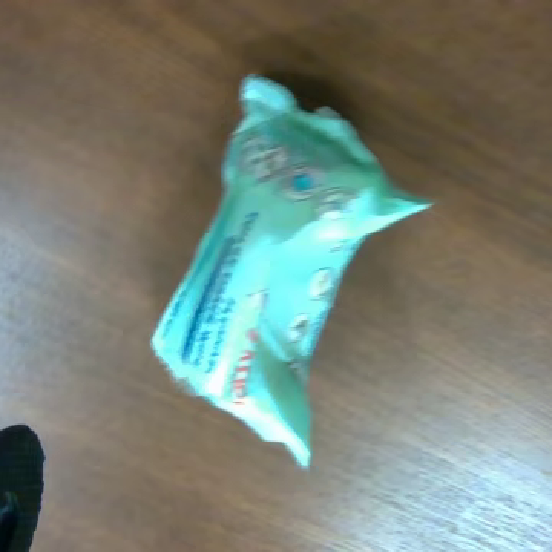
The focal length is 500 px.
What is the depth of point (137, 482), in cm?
23.6
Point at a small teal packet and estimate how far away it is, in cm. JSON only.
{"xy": [310, 193], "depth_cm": 15.0}
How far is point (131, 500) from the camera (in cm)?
23.9
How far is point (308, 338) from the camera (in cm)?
19.5
